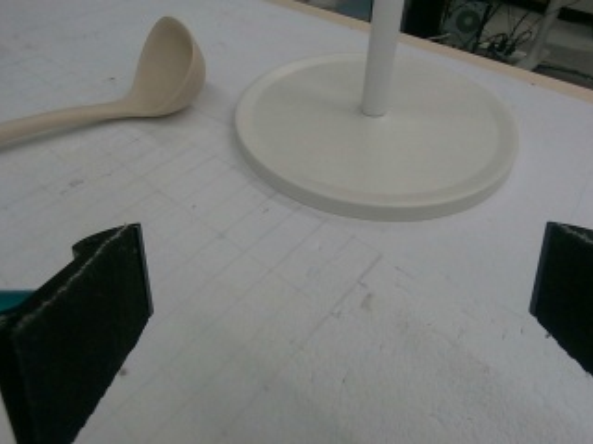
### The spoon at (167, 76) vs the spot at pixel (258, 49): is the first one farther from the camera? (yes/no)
no

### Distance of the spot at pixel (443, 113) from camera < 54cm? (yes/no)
yes

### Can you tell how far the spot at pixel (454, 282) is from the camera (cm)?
~20.4cm

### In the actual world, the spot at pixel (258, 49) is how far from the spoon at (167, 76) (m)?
~0.129m

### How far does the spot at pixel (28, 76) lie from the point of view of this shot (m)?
~0.362m

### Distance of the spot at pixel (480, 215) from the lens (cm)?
~23.9cm

